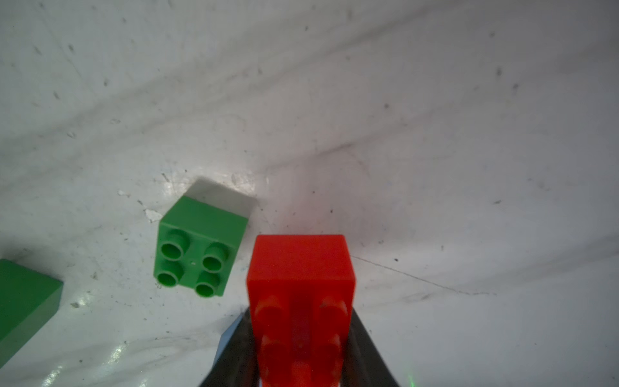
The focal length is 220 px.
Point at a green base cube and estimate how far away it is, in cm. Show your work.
Position in the image: (201, 231)
Edge pixels: (158, 235), (233, 261)
Apparent size = √((233 - 158)² + (261 - 235)²) = 79 px
Real size ≈ 3.1 cm
Depth = focal length · real size / apparent size = 220 · 3.1 / 79 = 8.6 cm
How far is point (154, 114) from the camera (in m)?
0.08
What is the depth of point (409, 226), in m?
0.11
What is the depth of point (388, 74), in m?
0.08
